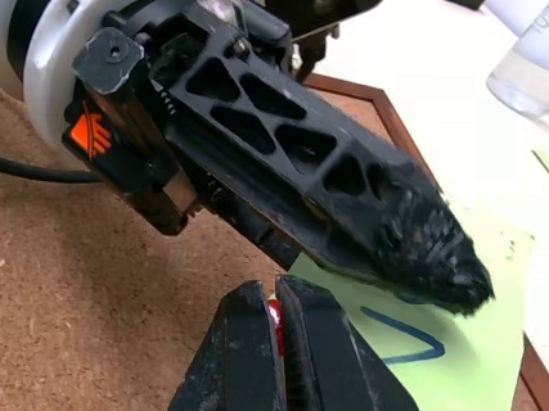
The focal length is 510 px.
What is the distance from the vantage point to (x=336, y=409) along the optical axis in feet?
0.204

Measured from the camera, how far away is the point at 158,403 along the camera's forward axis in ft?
0.530

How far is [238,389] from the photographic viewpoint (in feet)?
0.210

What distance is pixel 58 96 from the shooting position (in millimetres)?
120

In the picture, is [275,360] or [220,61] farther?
[220,61]

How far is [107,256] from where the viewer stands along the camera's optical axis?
0.634ft

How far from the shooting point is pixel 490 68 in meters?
0.584

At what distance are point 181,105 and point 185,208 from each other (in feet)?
0.118

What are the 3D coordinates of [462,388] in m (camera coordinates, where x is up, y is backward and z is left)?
(-0.041, -0.113, -0.041)

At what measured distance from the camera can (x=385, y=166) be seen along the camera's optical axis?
3.89 inches

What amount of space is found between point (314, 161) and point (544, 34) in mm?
486

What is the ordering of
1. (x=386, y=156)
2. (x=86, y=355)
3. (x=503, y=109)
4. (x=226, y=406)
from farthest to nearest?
(x=503, y=109)
(x=86, y=355)
(x=386, y=156)
(x=226, y=406)

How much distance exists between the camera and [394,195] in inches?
3.90

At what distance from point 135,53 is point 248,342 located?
0.207 ft

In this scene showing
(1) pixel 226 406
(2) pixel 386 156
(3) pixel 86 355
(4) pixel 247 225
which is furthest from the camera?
(3) pixel 86 355

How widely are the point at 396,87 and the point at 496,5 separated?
442 millimetres

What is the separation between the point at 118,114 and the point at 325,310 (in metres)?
0.061

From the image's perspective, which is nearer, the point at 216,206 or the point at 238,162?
the point at 238,162

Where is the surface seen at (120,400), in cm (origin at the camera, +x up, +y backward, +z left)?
(-6.4, -15.7, 5.0)

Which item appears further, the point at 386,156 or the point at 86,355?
the point at 86,355

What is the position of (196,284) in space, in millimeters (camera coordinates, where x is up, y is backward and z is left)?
(-32, -202, 32)

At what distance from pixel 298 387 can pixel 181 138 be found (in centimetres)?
6.2

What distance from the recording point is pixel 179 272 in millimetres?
203
